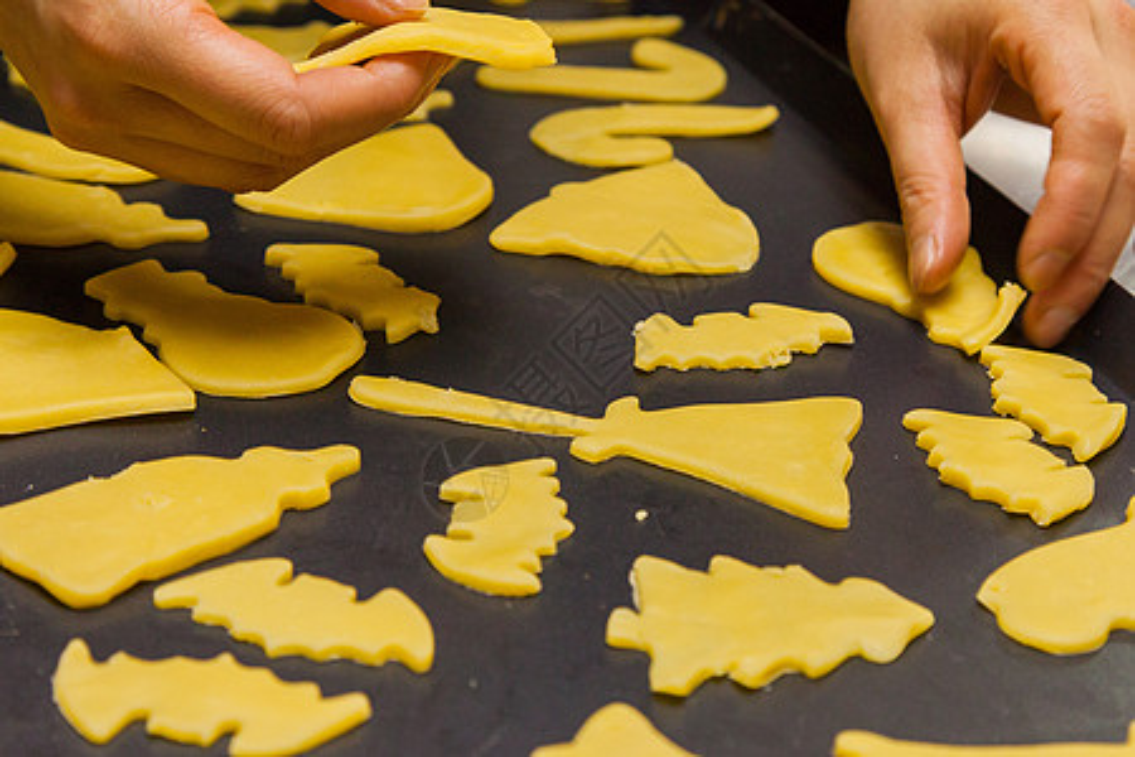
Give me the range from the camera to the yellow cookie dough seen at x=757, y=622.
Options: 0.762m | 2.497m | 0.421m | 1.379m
0.421m
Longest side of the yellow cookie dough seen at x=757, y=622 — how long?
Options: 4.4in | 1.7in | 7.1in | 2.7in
2.7in
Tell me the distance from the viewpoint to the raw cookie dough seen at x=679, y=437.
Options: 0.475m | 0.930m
0.475m
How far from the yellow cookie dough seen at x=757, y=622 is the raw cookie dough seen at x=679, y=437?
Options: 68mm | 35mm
68mm
